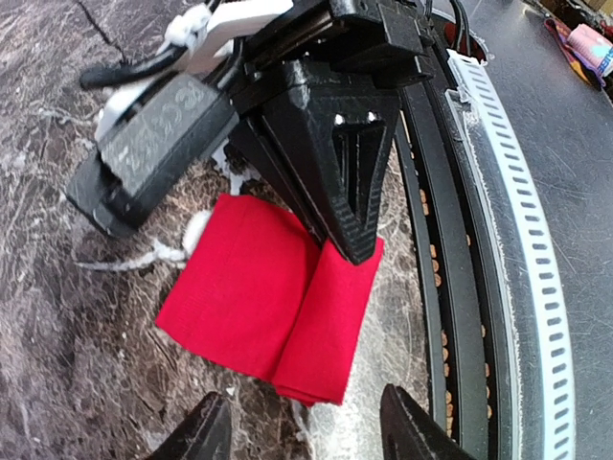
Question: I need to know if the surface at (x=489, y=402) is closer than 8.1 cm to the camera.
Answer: no

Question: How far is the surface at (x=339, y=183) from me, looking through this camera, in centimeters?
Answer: The camera is 12.5 cm from the surface at (x=339, y=183).

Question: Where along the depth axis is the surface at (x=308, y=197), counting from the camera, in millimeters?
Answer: It's about 131 mm away.

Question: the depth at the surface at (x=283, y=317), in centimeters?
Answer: I'd estimate 14.2 cm.

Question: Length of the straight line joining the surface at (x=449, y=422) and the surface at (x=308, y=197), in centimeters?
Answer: Estimated: 14.1 cm.

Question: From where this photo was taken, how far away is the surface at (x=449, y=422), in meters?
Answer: The surface at (x=449, y=422) sits about 0.145 m away.

